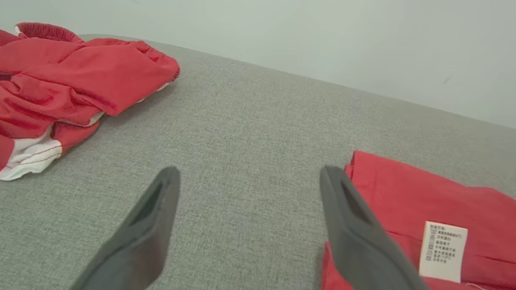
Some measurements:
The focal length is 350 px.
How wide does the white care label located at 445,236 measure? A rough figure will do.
25 mm
